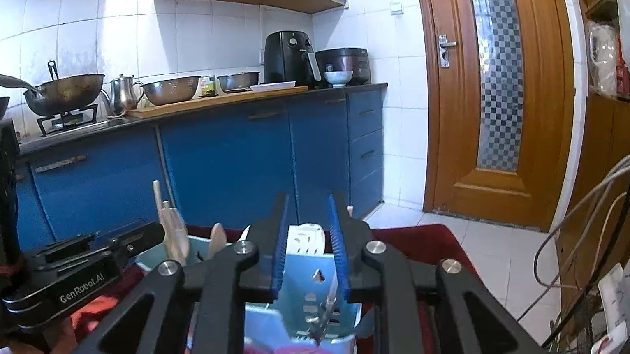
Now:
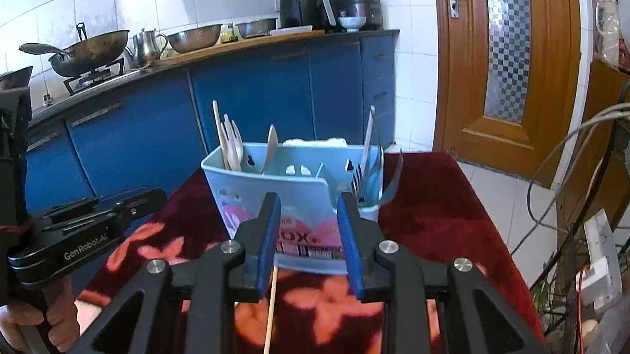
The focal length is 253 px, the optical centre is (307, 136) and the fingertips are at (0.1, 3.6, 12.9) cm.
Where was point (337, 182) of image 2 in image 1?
[304, 293]
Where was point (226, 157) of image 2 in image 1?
[170, 250]
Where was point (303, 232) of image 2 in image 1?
[259, 353]
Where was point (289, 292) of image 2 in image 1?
out of view
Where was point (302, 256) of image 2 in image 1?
out of view
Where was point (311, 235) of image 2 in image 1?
out of view
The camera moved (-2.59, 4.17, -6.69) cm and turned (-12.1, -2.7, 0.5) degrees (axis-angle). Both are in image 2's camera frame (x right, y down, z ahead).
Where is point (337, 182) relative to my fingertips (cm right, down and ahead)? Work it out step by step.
In image 1: (304, 293)
Lens distortion: too large to triangulate
Depth by eye ≈ 28.5 cm
Right of the camera ≈ 3.5 cm
Down from the camera ≈ 5.3 cm
From the fingertips = (right, down, depth) - fingertips = (3.5, 5.3, 28.5) - (0.1, 3.6, 12.9) = (3.4, 1.7, 15.6) cm
Between the fingers? no
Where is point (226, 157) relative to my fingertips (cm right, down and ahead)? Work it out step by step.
In image 1: (170, 250)
Lens distortion: too large to triangulate
Depth by eye ≈ 30.2 cm
Right of the camera ≈ -10.0 cm
Down from the camera ≈ 2.6 cm
From the fingertips = (right, down, depth) - fingertips = (-10.0, 2.6, 30.2) - (0.1, 3.6, 12.9) = (-10.1, -1.0, 17.3) cm
Between the fingers? no
